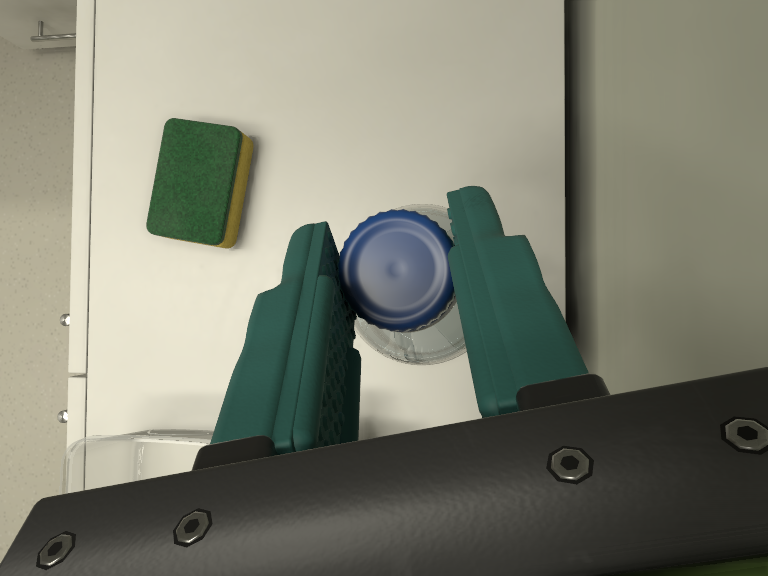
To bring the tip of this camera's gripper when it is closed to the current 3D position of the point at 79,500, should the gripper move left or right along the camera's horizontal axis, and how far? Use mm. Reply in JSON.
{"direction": "left", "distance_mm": 44}

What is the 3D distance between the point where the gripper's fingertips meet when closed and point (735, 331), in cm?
13.2

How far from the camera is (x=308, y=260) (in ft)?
0.432

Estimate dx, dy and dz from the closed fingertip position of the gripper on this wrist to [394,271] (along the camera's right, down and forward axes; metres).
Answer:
(-0.001, 0.006, -0.015)

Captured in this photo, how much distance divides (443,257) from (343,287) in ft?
0.085

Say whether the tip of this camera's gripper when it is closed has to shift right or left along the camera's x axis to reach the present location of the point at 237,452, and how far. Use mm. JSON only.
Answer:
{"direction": "left", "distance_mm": 26}

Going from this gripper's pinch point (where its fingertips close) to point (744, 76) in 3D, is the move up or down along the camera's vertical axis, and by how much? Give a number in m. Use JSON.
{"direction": "up", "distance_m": 0.062}

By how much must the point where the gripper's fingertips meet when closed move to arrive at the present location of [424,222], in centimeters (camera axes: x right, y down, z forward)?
(0.6, -0.6, -1.6)

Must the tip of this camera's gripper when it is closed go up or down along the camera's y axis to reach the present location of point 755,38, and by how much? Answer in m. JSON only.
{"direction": "up", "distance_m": 0.072}

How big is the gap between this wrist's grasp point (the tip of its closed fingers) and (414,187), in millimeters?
302

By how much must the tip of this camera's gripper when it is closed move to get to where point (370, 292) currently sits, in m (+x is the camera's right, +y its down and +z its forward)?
(-0.007, 0.012, -0.014)

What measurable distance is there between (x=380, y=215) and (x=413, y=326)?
1.14 inches

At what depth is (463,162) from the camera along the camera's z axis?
1.448ft

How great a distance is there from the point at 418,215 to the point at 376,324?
2.9cm

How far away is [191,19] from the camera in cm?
47.8

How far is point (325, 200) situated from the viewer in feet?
1.497

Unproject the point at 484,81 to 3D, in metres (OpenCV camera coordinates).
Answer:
(0.080, -0.164, 0.441)

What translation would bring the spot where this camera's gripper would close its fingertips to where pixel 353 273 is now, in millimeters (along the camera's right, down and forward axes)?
(-12, 7, -14)

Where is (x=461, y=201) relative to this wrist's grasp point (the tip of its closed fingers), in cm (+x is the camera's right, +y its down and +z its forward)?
(1.5, -1.1, -1.7)

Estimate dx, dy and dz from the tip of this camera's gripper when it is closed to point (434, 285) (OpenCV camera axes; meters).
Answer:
(0.008, 0.010, -0.016)
